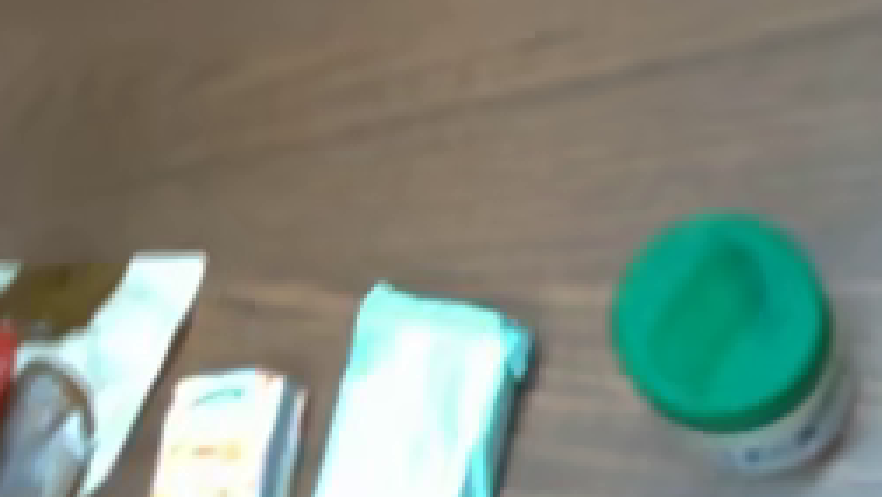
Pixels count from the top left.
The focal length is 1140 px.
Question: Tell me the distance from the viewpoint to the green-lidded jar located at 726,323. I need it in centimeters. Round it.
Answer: Along the camera's viewing axis, the green-lidded jar located at 726,323 is 34cm out.

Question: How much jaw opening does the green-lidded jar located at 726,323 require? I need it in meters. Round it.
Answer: A grasp on the green-lidded jar located at 726,323 requires a jaw opening of about 0.06m.

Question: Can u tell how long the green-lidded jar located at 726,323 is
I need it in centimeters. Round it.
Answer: The longest visible dimension of the green-lidded jar located at 726,323 is 9cm.

